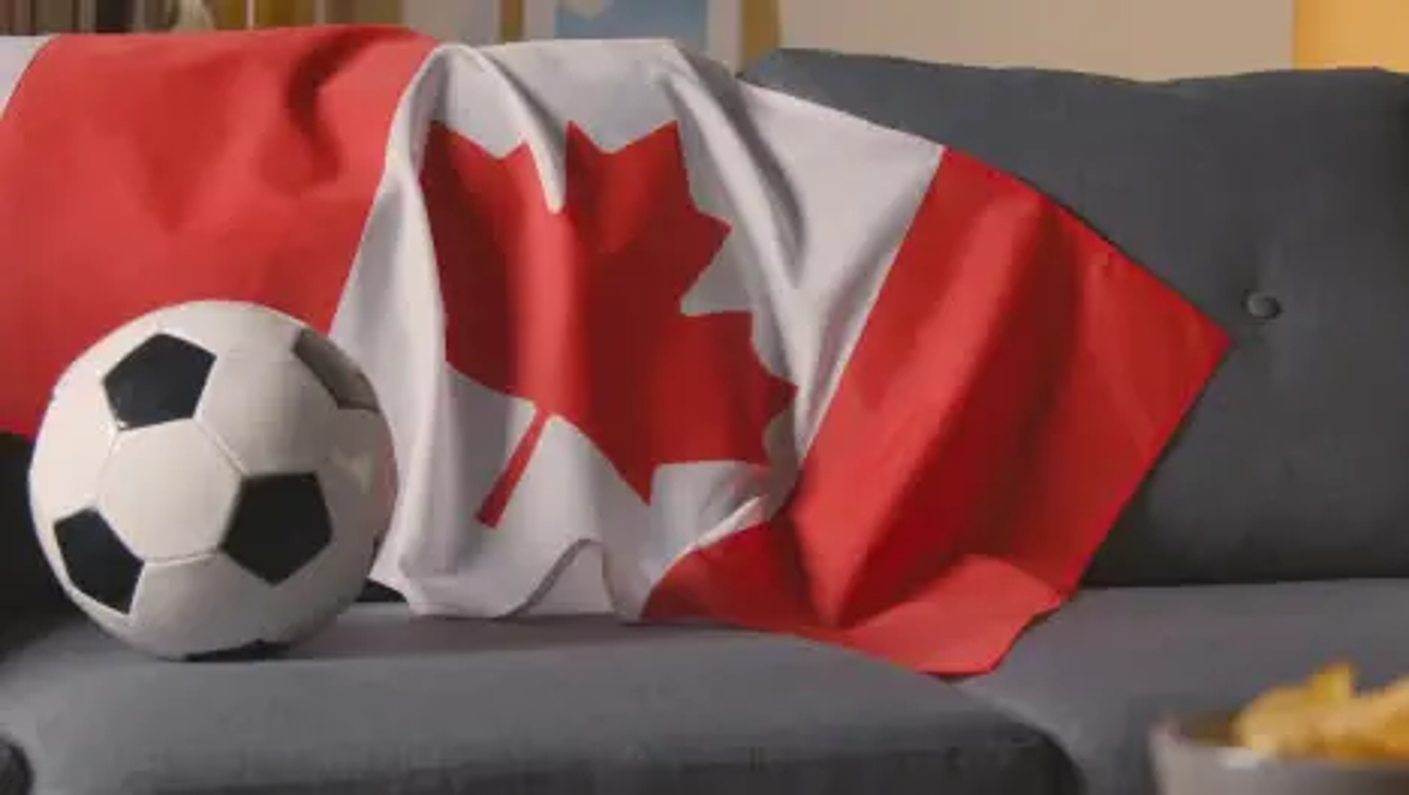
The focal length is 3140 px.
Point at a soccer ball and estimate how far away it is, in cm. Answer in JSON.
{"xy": [212, 480], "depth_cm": 188.0}
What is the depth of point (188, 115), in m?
2.248
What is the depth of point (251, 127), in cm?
224.3
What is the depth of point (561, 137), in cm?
227.2
